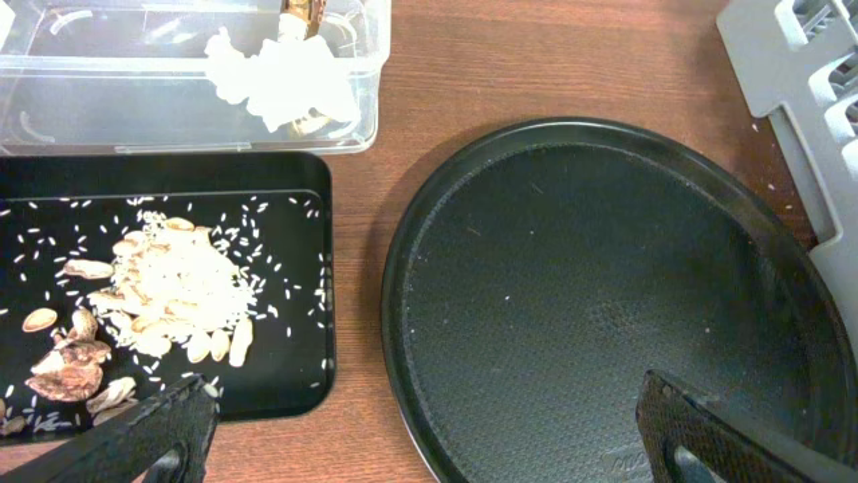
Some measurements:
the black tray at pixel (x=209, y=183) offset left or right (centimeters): 17.2 left
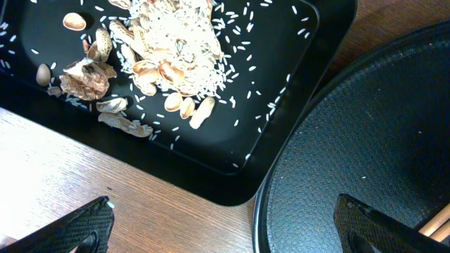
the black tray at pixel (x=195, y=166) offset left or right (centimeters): 2.8 left
